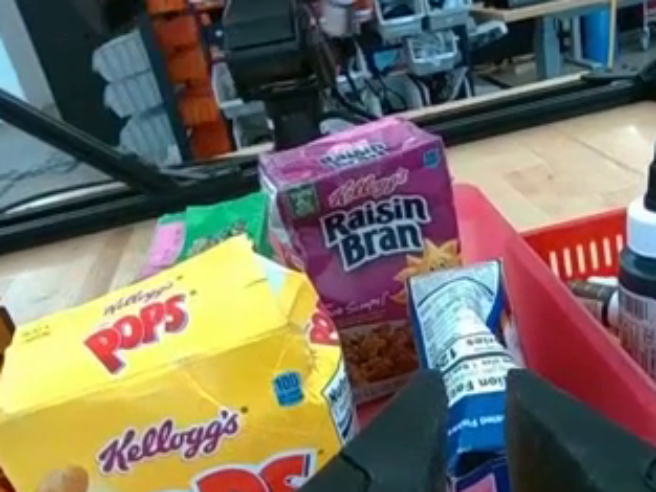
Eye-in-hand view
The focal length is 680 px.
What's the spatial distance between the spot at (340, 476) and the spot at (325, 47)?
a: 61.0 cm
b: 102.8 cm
a: 61.0 cm
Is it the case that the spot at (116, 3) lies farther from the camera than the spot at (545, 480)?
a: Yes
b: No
a: Yes
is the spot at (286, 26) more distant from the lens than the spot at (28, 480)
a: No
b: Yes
b: Yes
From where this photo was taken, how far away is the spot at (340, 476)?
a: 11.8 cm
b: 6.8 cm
b: 6.8 cm
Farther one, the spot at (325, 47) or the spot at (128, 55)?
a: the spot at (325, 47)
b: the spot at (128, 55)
b: the spot at (128, 55)
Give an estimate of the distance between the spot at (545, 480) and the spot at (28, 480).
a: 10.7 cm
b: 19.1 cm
a: 10.7 cm
